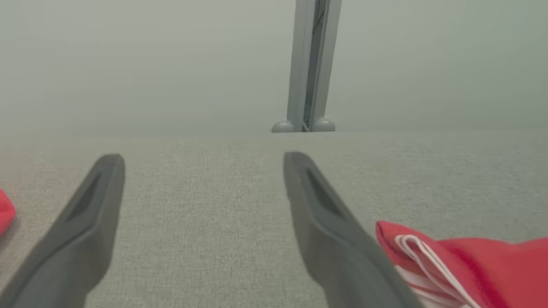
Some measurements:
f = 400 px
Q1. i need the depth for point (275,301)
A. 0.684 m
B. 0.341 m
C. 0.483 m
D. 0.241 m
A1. D

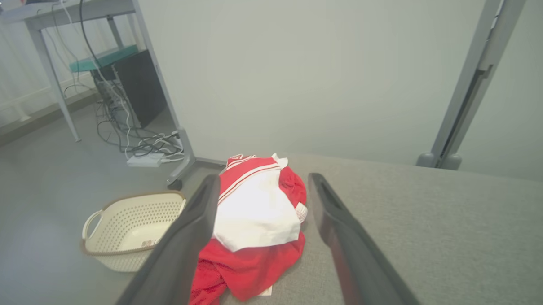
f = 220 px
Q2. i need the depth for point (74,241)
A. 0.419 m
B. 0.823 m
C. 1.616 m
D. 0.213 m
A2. B

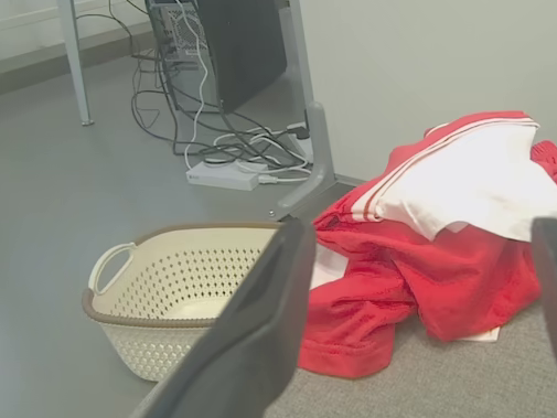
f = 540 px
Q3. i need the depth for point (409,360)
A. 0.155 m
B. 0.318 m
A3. B

